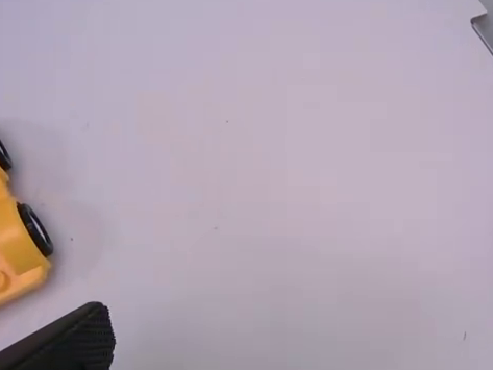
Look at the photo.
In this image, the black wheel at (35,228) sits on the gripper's left.
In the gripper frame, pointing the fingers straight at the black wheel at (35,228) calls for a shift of 12 cm to the left and 3 cm down.
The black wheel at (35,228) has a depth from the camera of 18 cm.
